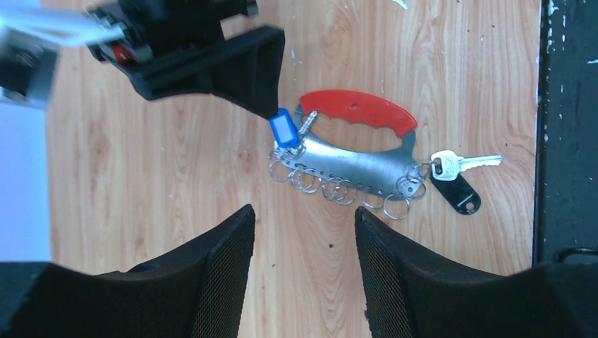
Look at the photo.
Query: What's the distance from my viewpoint to point [49, 132], in cm? A rough figure will do. Answer in JSON.
Result: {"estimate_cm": 52}
Query: Compute the depth of point [532, 44] in camera coordinates. Measure in cm. A rough figure will do. Answer in JSON.
Result: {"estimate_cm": 23}
Query: Say how far point [336, 213] is from point [545, 229]. Measure in cm. A rough figure will do. Answer in JSON.
Result: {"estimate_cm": 17}
Query: I'm trying to tell which is farther from the camera, point [565, 194] or point [338, 124]. Answer in JSON.
Result: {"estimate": "point [338, 124]"}
Query: Pick the farther one: point [336, 213] or point [545, 229]. Answer in JSON.
Result: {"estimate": "point [336, 213]"}
Query: Give me the depth of point [387, 196]. Measure in cm. A rough figure will do. Answer in JSON.
Result: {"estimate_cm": 28}
